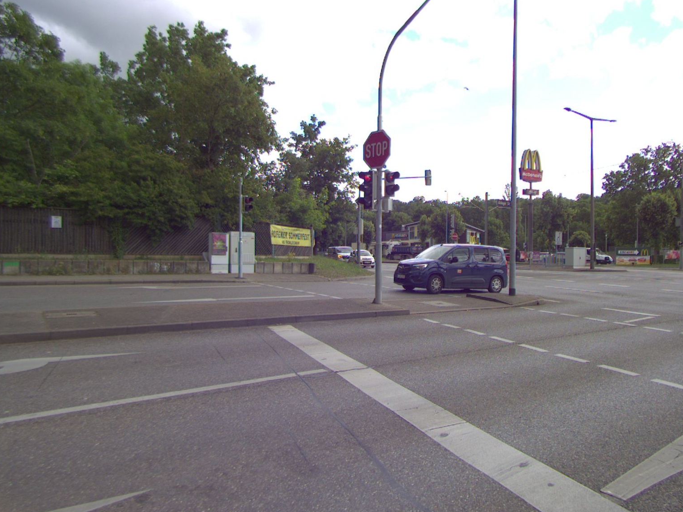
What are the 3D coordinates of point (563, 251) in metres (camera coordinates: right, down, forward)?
(18.42, -0.31, 36.13)

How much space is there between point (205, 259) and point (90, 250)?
4.33 m

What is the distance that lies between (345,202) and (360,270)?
1816 centimetres

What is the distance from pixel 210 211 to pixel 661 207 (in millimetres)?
53819

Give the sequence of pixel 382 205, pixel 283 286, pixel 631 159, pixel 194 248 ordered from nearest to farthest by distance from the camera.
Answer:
pixel 382 205, pixel 283 286, pixel 194 248, pixel 631 159

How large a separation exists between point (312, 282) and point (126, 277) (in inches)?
257

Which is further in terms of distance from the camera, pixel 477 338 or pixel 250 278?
pixel 250 278

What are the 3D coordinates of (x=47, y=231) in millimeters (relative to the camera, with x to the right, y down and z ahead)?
(-11155, -887, 17257)

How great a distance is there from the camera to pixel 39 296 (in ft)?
36.5

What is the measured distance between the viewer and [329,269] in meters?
21.8

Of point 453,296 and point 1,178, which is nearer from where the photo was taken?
point 453,296

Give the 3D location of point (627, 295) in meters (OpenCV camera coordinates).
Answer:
(9.78, 1.28, 14.80)

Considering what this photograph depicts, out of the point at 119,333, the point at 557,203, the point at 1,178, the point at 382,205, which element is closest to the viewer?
the point at 119,333

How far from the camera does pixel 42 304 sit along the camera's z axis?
9.86 meters

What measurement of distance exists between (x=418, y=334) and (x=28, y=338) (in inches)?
233

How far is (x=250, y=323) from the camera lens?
27.1 feet

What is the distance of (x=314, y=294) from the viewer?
12.9m

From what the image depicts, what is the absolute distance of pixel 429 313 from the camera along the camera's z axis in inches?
409

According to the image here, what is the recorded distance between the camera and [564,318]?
9904 millimetres

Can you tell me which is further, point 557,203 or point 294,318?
point 557,203

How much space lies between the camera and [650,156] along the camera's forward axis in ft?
193

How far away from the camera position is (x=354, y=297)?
1138cm

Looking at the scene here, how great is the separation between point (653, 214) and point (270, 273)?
51.2 meters
